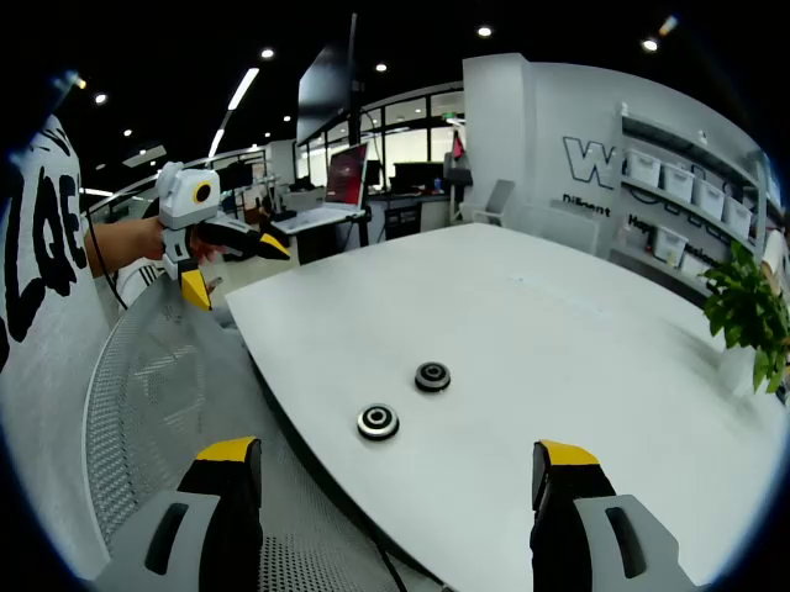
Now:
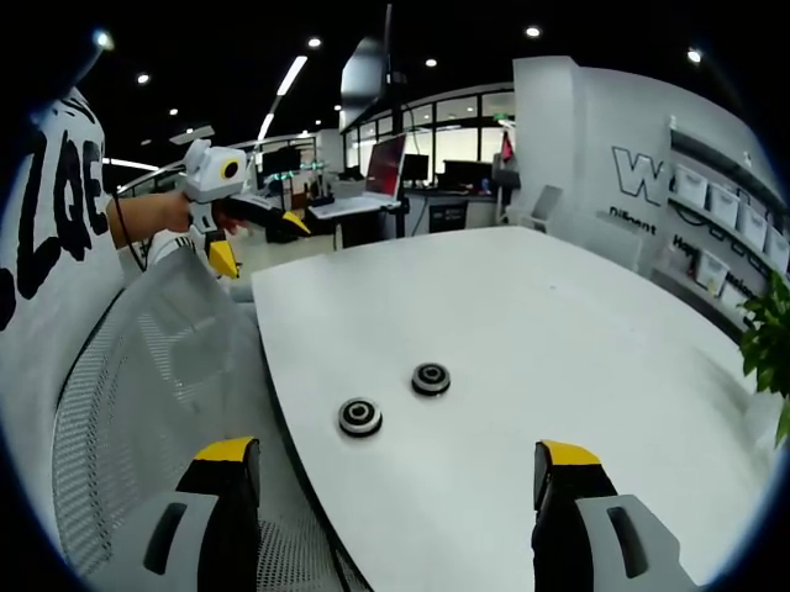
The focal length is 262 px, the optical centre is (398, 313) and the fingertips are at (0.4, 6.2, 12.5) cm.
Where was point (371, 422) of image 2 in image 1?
[389, 426]
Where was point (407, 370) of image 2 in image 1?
[410, 371]
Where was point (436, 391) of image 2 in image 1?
[439, 387]
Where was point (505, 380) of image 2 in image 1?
[501, 375]
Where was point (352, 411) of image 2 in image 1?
[370, 416]
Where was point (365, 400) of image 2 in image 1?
[381, 405]
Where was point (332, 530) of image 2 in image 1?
[379, 532]
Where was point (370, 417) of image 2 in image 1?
[388, 421]
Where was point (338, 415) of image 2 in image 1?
[357, 421]
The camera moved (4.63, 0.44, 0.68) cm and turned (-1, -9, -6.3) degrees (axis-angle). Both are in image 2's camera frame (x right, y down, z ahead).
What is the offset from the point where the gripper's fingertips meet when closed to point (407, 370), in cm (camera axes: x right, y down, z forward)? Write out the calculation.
Match in image 1: (410, 371)
Lens distortion: small
Corrected for the turn = (410, 371) rotated by (1, 9, 6.3) degrees = (445, 370)
Parallax in x = 445 - 407 = 38 px
Pixels from centre = 445 - 398 = 47 px
Depth = (focal length * move right - pixels from centre * move ahead) / parallax = (262 * 4.63 - 47 * 0.68) / 38 = (1213.06 - 31.96) / 38 = 1181.1 / 38 = 31.1 cm
Right of the camera ~ 1.2 cm
Down from the camera ~ 6.9 cm
From the fingertips = (right, down, depth) - fingertips = (1.2, 6.9, 31.1) - (0.4, 6.2, 12.5) = (0.8, 0.7, 18.6) cm
Between the fingers? no
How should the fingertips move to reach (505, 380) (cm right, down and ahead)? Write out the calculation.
Match in image 1: (501, 375)
Lens distortion: small
Corrected for the turn = (501, 375) rotated by (1, 9, 6.3) degrees = (543, 389)
Parallax in x = 543 - 505 = 38 px
Pixels from centre = 543 - 398 = 145 px
Depth = (focal length * move right - pixels from centre * move ahead) / parallax = (262 * 4.63 - 145 * 0.68) / 38 = (1213.06 - 98.6) / 38 = 1114.46 / 38 = 29.3 cm
Right of the camera ~ 13.1 cm
Down from the camera ~ 8.2 cm
From the fingertips = (right, down, depth) - fingertips = (13.1, 8.2, 29.3) - (0.4, 6.2, 12.5) = (12.7, 2.0, 16.8) cm
Between the fingers? no
